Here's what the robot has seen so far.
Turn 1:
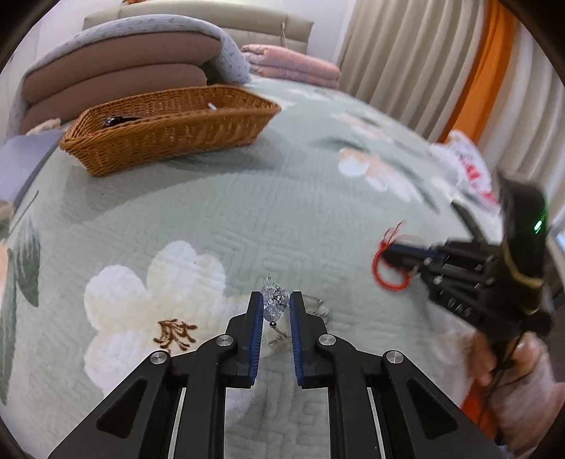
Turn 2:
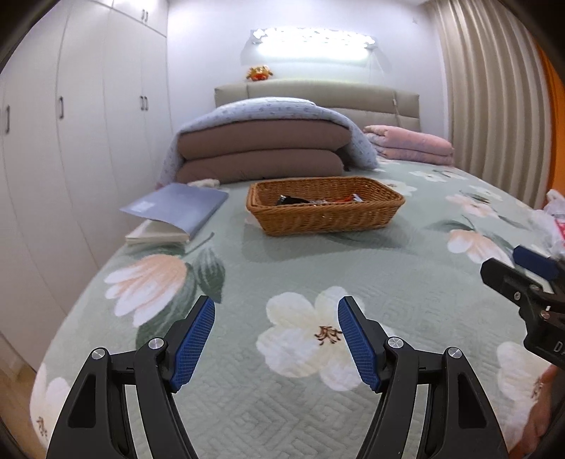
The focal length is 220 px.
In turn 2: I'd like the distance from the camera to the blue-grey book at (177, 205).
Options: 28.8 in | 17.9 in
17.9 in
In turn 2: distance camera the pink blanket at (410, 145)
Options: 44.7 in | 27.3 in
44.7 in
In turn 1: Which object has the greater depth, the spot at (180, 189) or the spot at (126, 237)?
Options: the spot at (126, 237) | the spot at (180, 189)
the spot at (180, 189)
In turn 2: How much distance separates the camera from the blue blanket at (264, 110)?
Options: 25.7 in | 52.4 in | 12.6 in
25.7 in
